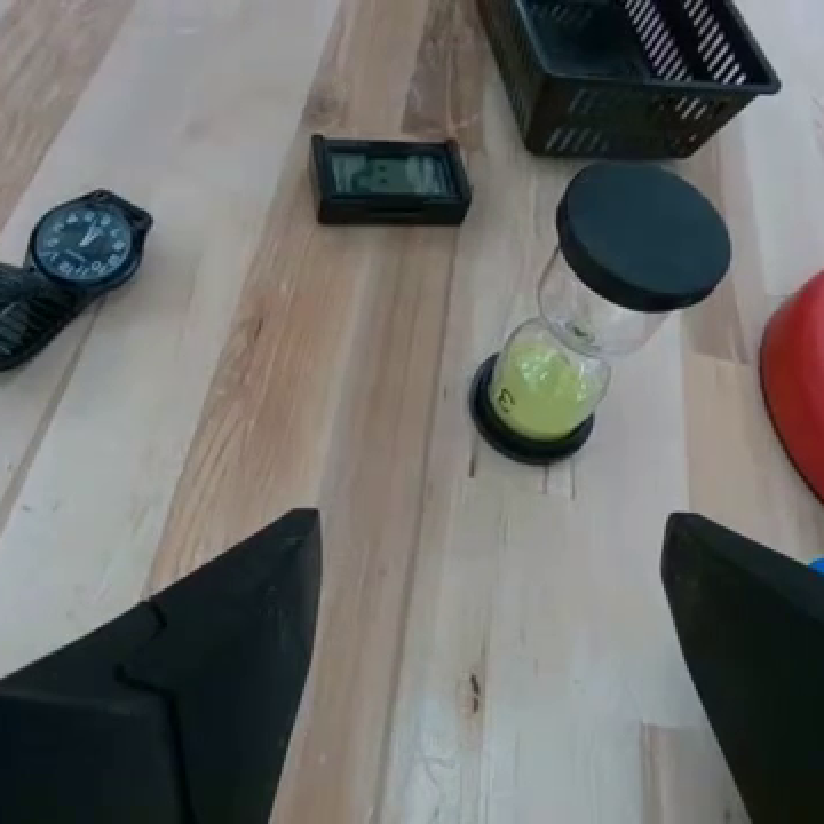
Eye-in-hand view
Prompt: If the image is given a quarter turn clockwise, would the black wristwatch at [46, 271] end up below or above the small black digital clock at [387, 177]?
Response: above

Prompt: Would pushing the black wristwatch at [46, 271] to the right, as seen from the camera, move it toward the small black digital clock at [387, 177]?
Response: yes

